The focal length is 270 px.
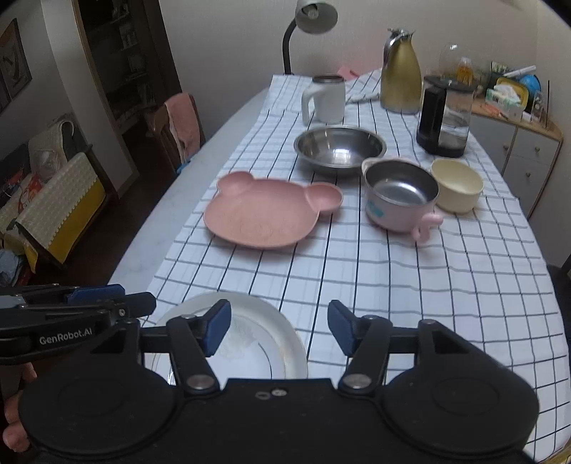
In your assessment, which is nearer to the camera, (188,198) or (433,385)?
(433,385)

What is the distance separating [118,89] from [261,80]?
279.2 cm

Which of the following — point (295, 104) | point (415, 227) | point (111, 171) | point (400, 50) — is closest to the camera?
point (415, 227)

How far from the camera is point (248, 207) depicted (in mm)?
474

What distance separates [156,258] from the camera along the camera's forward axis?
42.6 centimetres

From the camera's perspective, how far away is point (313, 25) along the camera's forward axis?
645 mm

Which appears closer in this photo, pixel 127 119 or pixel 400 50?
pixel 400 50

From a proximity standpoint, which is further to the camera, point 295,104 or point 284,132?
point 295,104

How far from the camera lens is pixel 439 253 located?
1.161 ft

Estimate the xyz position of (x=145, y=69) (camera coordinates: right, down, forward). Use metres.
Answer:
(-1.542, -1.972, 2.265)

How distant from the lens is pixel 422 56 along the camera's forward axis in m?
0.814

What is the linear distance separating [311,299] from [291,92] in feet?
2.525

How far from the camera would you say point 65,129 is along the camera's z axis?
1319mm

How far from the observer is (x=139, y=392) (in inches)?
1.85

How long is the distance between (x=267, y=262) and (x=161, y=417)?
35.0 centimetres

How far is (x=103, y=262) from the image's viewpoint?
4.792 feet

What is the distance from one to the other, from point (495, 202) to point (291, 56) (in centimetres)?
104.1

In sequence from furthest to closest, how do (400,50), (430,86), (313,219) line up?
(400,50), (430,86), (313,219)

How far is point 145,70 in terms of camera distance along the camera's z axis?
230.6 cm

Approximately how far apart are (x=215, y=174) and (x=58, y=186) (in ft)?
4.912

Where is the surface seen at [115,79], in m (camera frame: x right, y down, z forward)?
(-2.153, -2.119, 2.458)

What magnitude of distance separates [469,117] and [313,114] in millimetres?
458

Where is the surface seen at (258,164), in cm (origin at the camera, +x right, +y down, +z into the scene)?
(-5.1, -17.7, 58.2)
